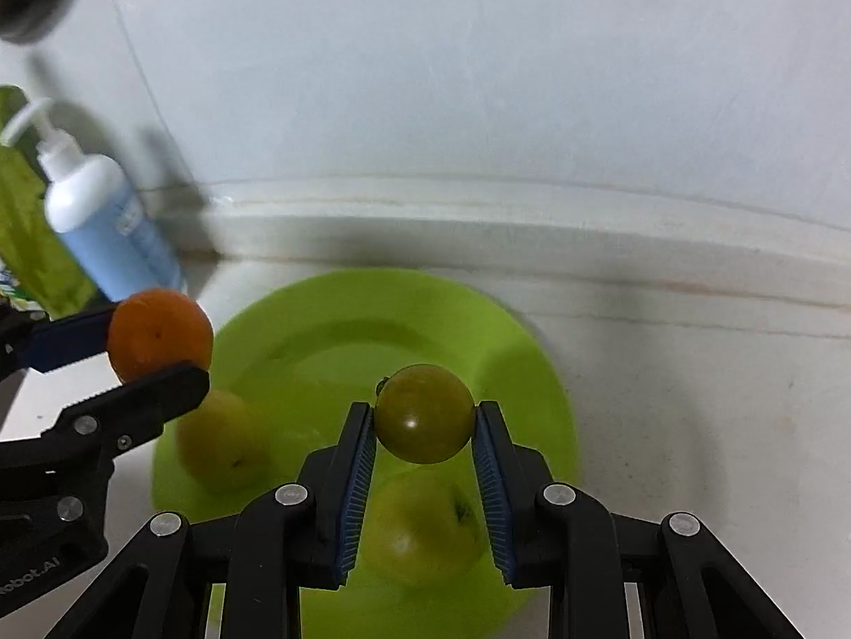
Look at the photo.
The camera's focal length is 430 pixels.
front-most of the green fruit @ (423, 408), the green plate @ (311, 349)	green fruit
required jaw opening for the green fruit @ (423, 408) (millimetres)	27
